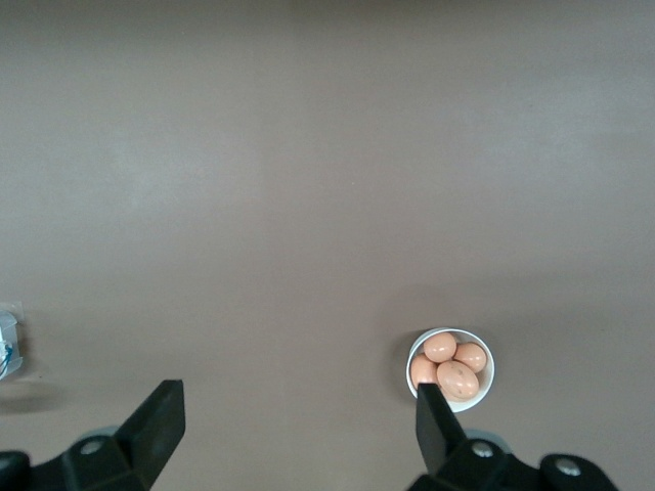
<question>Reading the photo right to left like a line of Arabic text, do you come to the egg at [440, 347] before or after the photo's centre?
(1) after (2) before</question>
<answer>(2)</answer>
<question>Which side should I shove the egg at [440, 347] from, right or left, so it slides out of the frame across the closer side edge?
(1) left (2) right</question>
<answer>(1)</answer>
